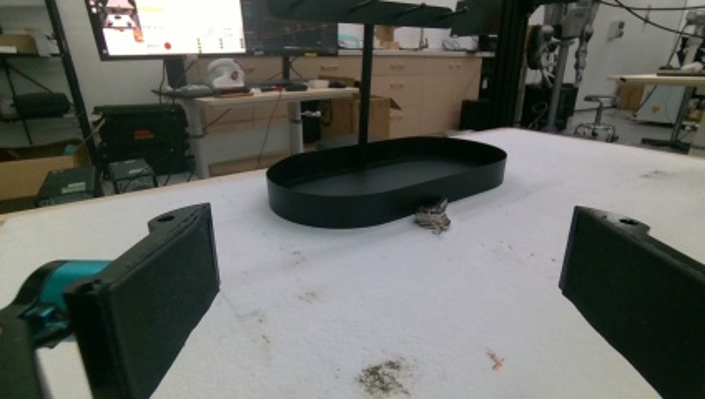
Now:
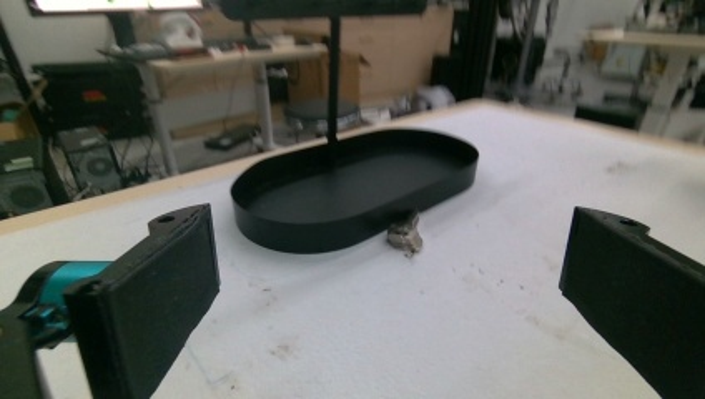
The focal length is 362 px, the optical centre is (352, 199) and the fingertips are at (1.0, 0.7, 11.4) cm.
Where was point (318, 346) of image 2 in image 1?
[345, 295]
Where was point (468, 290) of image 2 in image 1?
[496, 259]
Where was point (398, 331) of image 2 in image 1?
[425, 287]
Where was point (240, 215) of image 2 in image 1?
[274, 193]
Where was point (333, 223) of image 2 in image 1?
[362, 198]
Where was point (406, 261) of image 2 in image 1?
[434, 236]
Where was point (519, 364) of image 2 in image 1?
[551, 317]
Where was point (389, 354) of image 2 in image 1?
[416, 304]
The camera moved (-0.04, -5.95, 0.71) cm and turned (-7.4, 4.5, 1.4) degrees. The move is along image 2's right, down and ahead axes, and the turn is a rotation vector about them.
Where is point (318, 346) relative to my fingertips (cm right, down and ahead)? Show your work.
Same point in image 1: (345, 295)
Lens distortion: small
Without the rotation = (345, 295) rotated by (7.4, -4.5, -1.4) degrees = (319, 247)
Parallax in y = 247 - 346 = -99 px
Pixels from centre = 247 - 199 = 48 px
Depth = (focal length * move down - pixels from centre * move ahead) / parallax = (362 * (-5.95) - 48 * 0.71) / (-99) = (-2153.9 - 34.08) / (-99) = -2187.98 / (-99) = 22.1 cm
Right of the camera = (x - centre x) * depth / focal length = (318 - 352) * 22.1 / 362 = -2.1 cm
Down from the camera = (y - centre y) * depth / focal length = (346 - 199) * 22.1 / 362 = 9.0 cm
Offset = (right, down, depth) - fingertips = (-2.1, 9.0, 22.1) - (1.0, 0.7, 11.4) = (-3.1, 8.3, 10.7) cm
Between the fingers? no
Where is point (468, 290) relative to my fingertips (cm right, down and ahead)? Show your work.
Same point in image 1: (496, 259)
Lens distortion: small
Without the rotation = (496, 259) rotated by (7.4, -4.5, -1.4) degrees = (463, 208)
Parallax in y = 208 - 290 = -82 px
Pixels from centre = 208 - 199 = 9 px
Depth = (focal length * move down - pixels from centre * move ahead) / parallax = (362 * (-5.95) - 9 * 0.71) / (-82) = (-2153.9 - 6.39) / (-82) = -2160.29 / (-82) = 26.3 cm
Right of the camera = (x - centre x) * depth / focal length = (468 - 352) * 26.3 / 362 = 8.4 cm
Down from the camera = (y - centre y) * depth / focal length = (290 - 199) * 26.3 / 362 = 6.6 cm
Offset = (right, down, depth) - fingertips = (8.4, 6.6, 26.3) - (1.0, 0.7, 11.4) = (7.4, 5.9, 14.9) cm
Between the fingers? no
